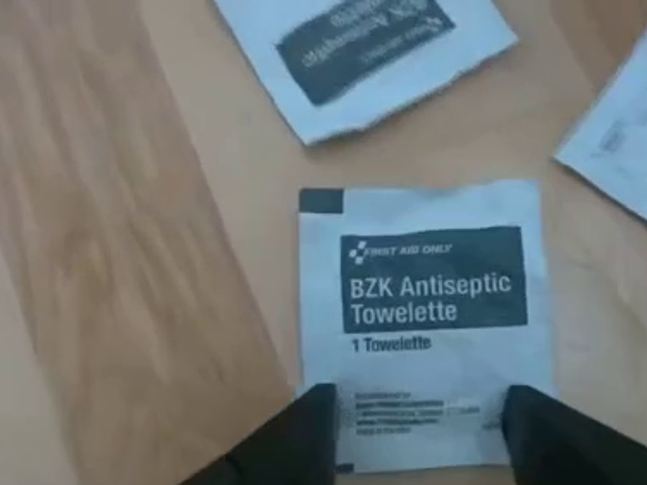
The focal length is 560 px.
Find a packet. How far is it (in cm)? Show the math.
Pixel: (425, 282)
Edge pixels: (420, 190), (432, 466)
Apparent span = √((432 − 420)² + (466 − 190)²) = 276 px
Physical span ≈ 5.5 cm
Distance = focal length × physical span ÷ apparent span = 560 × 5.5 ÷ 276 = 11.2 cm
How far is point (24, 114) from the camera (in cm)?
12.1
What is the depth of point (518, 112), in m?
0.12
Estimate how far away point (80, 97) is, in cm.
12.1
